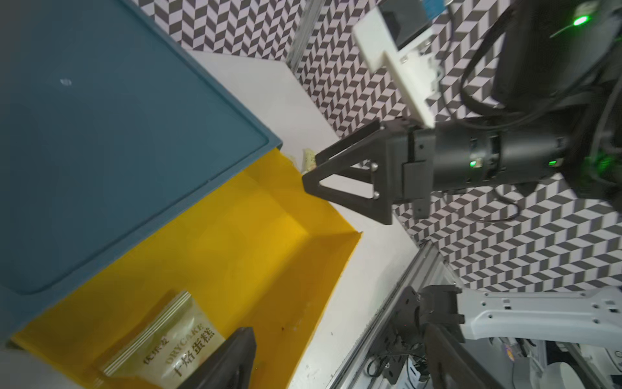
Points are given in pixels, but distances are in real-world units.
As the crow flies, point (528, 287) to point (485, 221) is 7.8 inches.
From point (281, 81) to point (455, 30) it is 18.7 inches.
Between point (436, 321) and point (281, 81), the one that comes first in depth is point (436, 321).
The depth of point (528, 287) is 22.7 inches.
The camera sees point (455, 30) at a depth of 19.1 inches.
